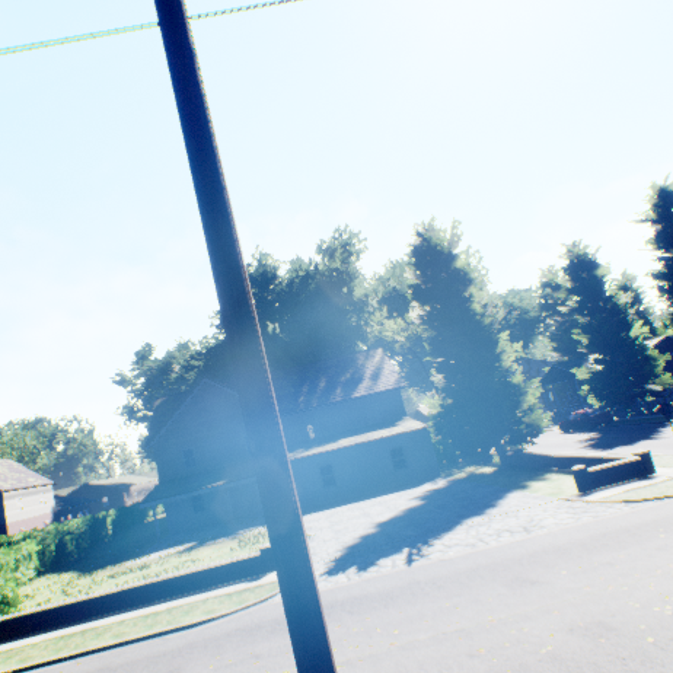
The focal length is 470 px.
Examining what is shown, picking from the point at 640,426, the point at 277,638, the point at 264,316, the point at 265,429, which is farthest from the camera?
the point at 264,316

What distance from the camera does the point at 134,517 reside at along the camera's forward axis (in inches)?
1908

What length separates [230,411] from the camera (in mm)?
36523

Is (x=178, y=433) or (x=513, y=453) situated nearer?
(x=513, y=453)

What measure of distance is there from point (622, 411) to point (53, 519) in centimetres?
6513

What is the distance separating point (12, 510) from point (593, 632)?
58.1 meters

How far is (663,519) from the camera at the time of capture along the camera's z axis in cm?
1266

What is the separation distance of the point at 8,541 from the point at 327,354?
37.4 metres

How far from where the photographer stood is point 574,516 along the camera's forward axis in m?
14.7

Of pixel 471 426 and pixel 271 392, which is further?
pixel 471 426

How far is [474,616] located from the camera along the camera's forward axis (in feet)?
30.1

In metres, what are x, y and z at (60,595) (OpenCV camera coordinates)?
(-13.04, 12.23, 20.36)

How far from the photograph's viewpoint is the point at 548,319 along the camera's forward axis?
232ft

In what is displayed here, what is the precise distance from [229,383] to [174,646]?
3150 centimetres

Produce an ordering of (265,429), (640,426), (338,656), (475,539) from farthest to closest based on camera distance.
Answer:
(640,426) > (475,539) > (338,656) > (265,429)

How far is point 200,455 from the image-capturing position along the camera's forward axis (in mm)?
35501

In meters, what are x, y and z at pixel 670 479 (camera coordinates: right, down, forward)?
(11.36, 4.99, 16.34)

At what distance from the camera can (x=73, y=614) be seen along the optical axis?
48.9 ft

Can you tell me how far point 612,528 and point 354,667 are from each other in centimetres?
860

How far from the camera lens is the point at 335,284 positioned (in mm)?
52467

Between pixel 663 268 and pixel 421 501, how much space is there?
179 feet

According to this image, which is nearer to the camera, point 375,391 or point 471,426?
point 471,426

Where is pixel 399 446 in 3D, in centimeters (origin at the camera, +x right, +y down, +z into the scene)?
(429, 774, 3208)
